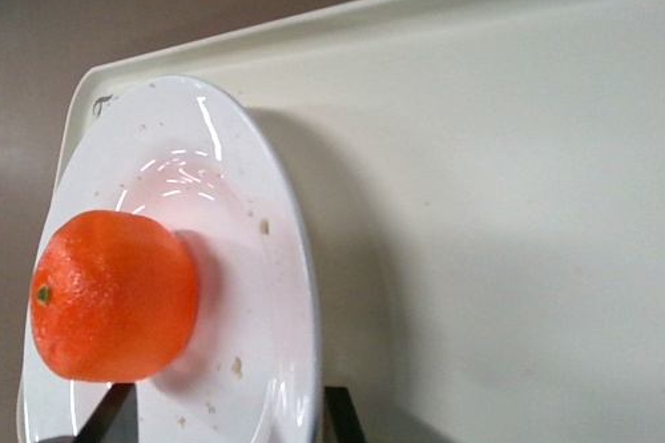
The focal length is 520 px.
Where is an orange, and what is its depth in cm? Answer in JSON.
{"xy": [112, 301], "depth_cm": 18.5}
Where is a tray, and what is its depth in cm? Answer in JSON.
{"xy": [476, 129], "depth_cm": 14.6}
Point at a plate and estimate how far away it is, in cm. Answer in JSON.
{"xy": [174, 154], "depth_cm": 22.5}
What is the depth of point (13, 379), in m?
0.40
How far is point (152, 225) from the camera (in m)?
0.21
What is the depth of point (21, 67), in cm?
49.9
